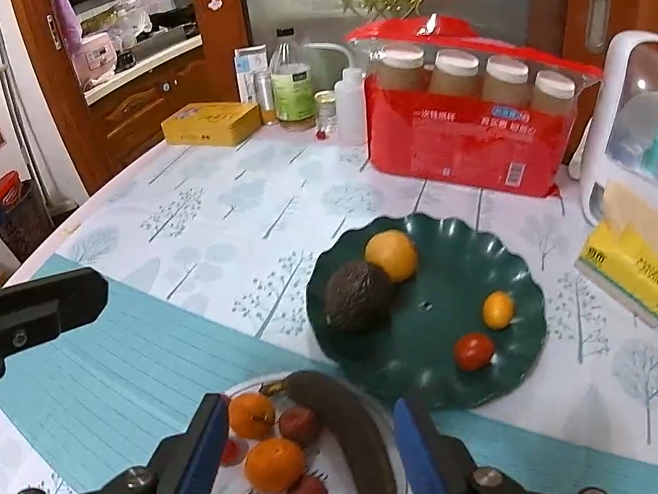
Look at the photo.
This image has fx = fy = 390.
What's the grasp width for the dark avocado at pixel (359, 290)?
Around 6.0 cm
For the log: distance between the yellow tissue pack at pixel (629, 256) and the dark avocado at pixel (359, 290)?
Around 32.3 cm
